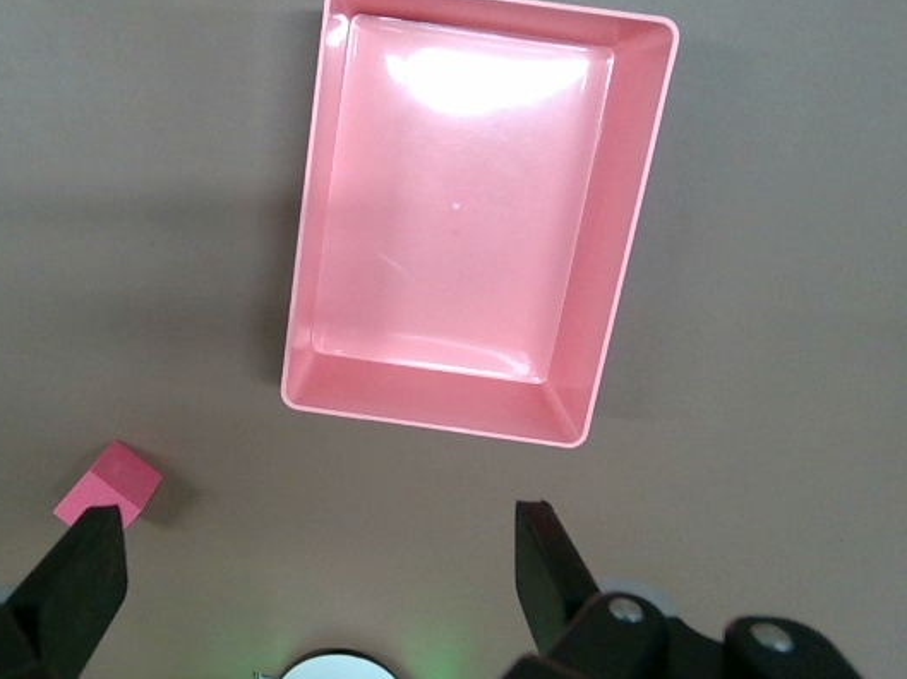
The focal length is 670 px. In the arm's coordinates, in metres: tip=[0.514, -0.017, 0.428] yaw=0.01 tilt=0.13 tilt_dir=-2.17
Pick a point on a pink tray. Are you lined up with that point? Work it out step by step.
Pink tray: at (484, 126)
Going straight down, the gripper lands at: (383, 229)
Error right in the image ≈ 0.085 m
Error up in the image ≈ 0.088 m
Image right, in the arm's axes = (cos(yaw), sin(yaw)) = (cos(0.01), sin(0.01)) = (1.000, 0.010)
Image up, in the arm's axes = (-sin(yaw), cos(yaw)) = (-0.010, 1.000)
Move = error right · image right + error up · image up = 0.085 · (1.000, 0.010) + 0.088 · (-0.010, 1.000) = (0.084, 0.089) m
Target = tip + move = (0.514, -0.017) + (0.084, 0.089) = (0.598, 0.072) m
Length of the move = √(0.084² + 0.089²) = 0.122 m
Lined up (within 0.02 m)? 0.122 ≥ 0.02, so no
